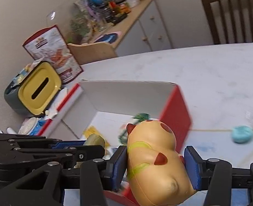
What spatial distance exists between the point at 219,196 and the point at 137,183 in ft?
0.192

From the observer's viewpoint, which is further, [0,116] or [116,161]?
[0,116]

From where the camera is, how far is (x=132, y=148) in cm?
12.7

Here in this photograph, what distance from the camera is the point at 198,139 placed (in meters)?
0.372

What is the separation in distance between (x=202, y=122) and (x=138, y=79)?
0.852ft

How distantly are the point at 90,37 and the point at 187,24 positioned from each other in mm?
619

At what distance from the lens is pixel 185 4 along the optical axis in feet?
3.553

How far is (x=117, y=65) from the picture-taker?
2.340ft

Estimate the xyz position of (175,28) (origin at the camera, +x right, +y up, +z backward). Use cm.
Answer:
(30.8, 48.2, -123.2)

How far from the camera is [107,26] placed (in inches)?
39.52

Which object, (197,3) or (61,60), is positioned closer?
(61,60)

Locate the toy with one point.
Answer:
(155, 163)

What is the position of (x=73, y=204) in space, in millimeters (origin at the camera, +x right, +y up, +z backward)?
(-117, -211, -388)

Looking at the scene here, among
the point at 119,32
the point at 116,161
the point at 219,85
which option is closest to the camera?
the point at 116,161

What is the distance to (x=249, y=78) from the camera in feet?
1.355

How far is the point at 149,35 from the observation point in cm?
104.9

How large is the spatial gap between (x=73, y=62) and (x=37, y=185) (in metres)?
0.724

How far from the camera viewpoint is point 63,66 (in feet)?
2.450
